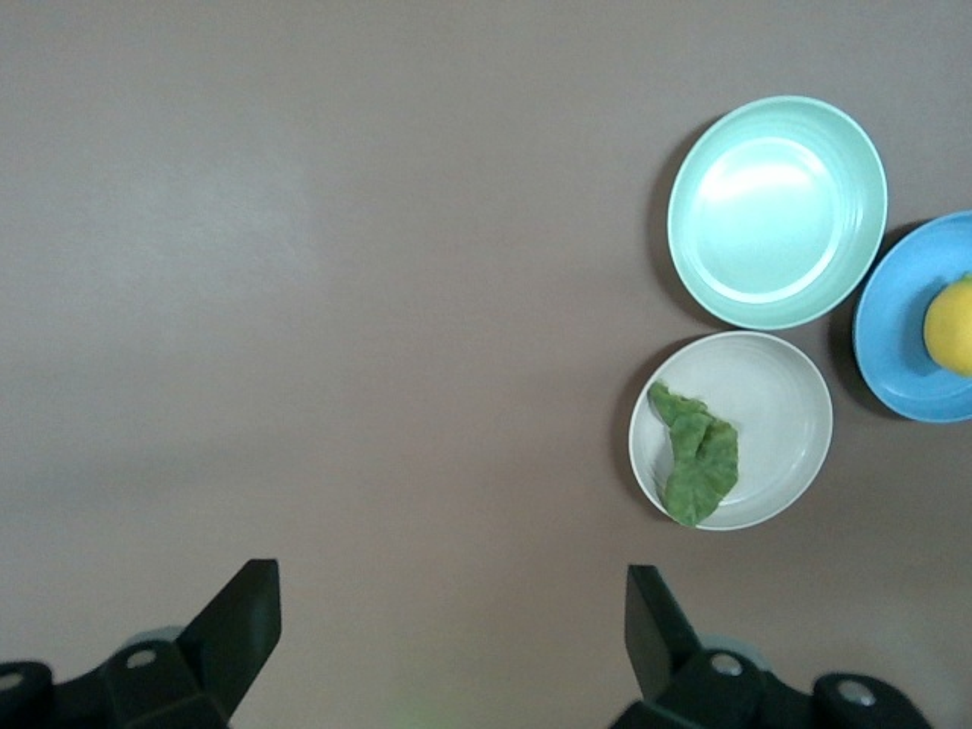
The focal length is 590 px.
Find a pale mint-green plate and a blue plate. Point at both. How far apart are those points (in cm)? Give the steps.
Pale mint-green plate: at (778, 205), depth: about 52.6 cm
Blue plate: at (930, 258), depth: about 54.7 cm
Offset across the image: about 15.9 cm
Depth offset = 54.7 - 52.6 = 2.1 cm
Straight-line distance = sqrt(offset across the image^2 + depth offset^2) = sqrt(15.9^2 + 2.1^2) = 16.0 cm
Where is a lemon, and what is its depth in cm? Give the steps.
Pixel: (949, 312)
Opposite edges: (947, 286), (947, 368)
Apparent size = 368 - 286 = 82 px
Actual size: about 7.4 cm
Distance from the camera = focal length * actual size / apparent size = 590 * 7.4 / 82 = 53.2 cm
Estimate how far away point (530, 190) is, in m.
0.519
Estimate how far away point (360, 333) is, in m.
0.539
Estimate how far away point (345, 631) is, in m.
0.608
